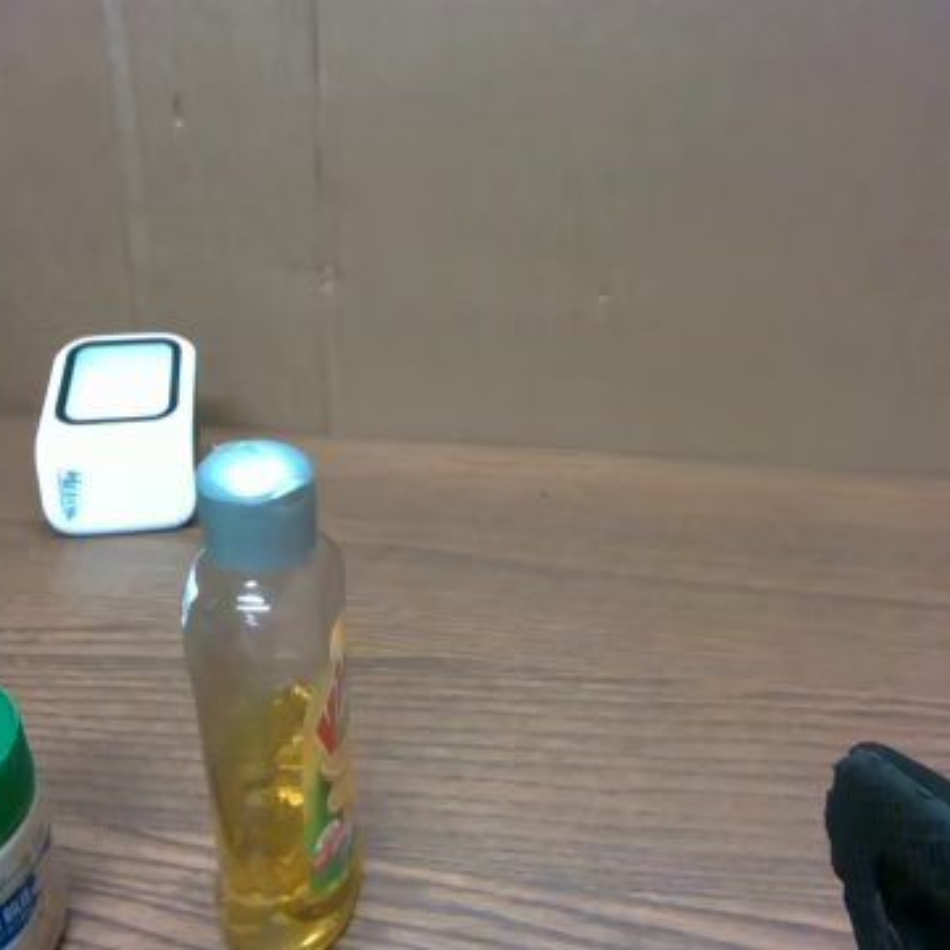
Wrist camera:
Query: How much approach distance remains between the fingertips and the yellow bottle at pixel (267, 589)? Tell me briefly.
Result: 12.0 cm forward.
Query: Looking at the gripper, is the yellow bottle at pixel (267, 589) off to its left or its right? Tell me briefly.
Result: That's left.
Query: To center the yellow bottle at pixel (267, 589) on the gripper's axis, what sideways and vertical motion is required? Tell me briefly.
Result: The gripper should go 4.1 cm left and 5.1 cm down.
